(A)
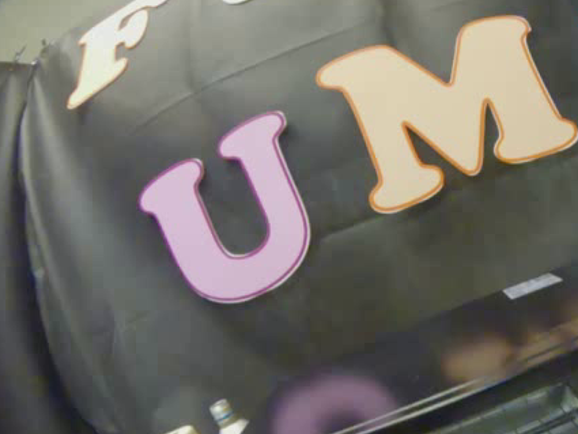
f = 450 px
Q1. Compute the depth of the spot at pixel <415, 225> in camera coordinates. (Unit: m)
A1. 0.663 meters.

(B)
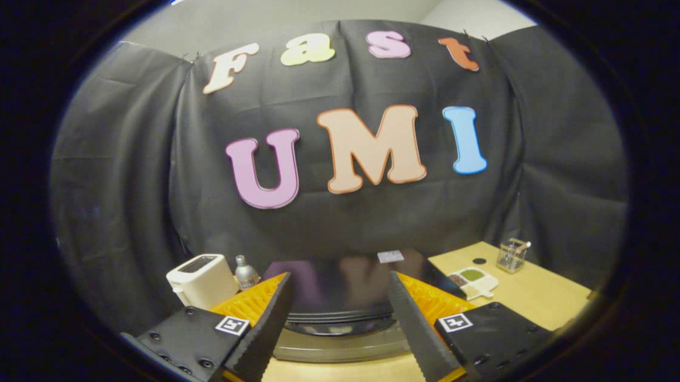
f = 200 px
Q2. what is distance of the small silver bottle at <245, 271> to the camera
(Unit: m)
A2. 0.457 meters.

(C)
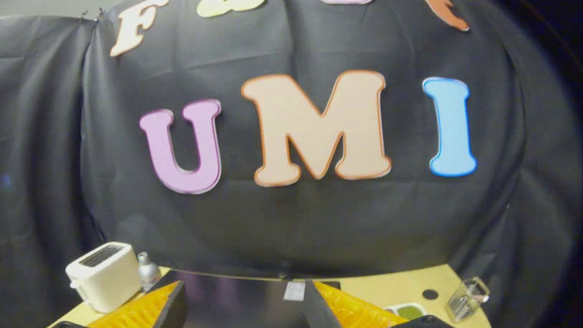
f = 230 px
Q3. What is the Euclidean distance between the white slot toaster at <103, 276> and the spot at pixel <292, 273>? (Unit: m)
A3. 0.545 meters.

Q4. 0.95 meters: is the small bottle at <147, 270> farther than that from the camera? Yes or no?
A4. No.

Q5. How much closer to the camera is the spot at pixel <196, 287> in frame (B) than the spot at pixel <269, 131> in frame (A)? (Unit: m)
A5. 0.418 meters.

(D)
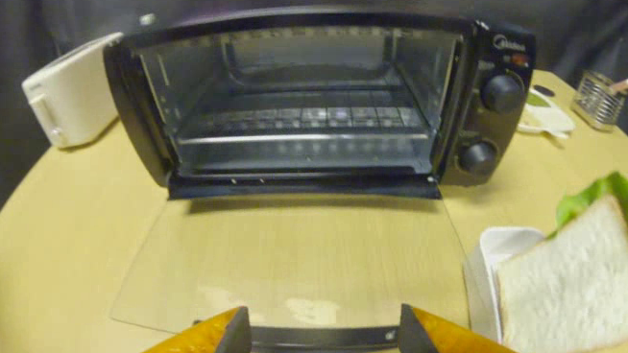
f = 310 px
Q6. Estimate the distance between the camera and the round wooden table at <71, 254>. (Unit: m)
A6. 0.274 meters.

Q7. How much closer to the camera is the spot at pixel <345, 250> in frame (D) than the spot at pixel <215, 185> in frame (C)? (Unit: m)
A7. 0.364 meters.

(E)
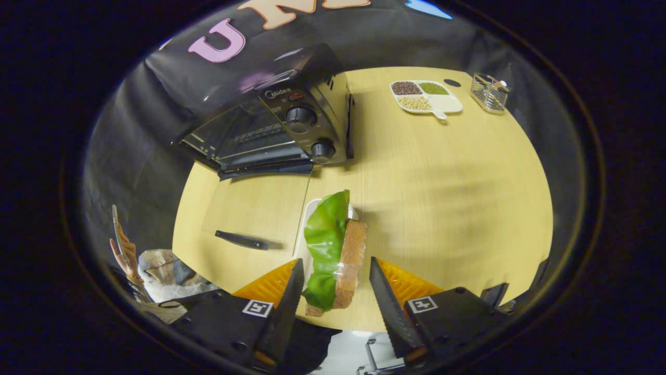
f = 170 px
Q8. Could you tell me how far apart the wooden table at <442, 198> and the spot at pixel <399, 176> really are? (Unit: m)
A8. 0.086 meters.

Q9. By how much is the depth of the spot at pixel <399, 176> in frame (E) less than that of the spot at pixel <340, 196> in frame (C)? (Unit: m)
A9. 0.324 meters.

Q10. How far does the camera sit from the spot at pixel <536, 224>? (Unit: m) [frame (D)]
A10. 0.279 meters.

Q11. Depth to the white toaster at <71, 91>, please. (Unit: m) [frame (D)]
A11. 0.365 meters.

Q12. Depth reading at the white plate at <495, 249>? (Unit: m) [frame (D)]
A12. 0.237 meters.

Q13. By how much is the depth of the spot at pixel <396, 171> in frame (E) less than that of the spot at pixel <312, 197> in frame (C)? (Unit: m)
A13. 0.328 meters.

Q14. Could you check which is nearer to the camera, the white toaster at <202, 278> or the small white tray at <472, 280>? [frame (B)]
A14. The white toaster.

